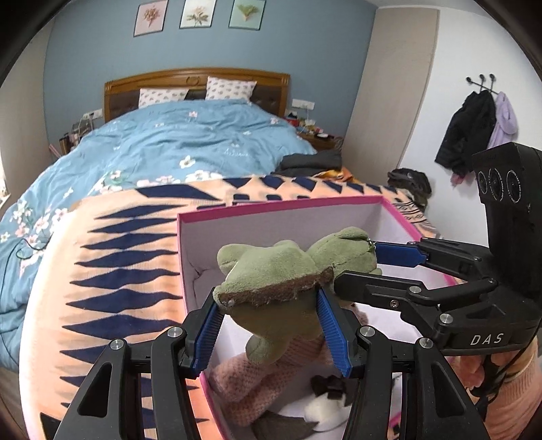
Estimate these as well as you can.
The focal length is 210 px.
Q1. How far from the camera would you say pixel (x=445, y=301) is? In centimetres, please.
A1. Close to 7.1 centimetres.

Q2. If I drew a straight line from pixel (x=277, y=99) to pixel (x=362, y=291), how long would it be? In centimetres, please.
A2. Just about 206.8 centimetres.

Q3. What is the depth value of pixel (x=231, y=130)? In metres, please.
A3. About 1.184 metres from the camera.

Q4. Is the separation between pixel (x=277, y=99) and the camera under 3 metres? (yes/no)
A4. Yes

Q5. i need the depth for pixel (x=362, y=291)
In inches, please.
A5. I'd estimate 4.2 inches.

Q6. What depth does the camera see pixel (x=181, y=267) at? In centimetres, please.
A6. Roughly 15.5 centimetres from the viewpoint.

